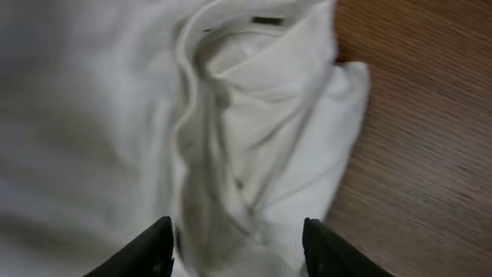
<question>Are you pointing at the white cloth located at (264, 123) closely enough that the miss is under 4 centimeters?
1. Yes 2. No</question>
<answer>1</answer>
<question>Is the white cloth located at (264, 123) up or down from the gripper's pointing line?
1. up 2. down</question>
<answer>1</answer>
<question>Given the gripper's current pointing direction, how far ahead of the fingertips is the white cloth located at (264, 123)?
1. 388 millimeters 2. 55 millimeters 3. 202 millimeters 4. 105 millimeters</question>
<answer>2</answer>
